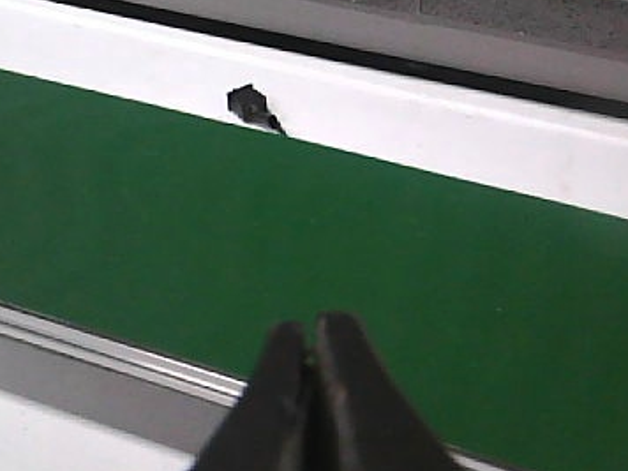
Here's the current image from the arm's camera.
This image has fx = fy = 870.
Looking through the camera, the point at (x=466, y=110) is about 59.2 centimetres away.
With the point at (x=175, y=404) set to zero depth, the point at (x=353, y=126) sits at 19.6 centimetres.
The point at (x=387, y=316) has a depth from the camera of 37.9 centimetres.
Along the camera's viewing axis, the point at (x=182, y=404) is 37.8 centimetres out.
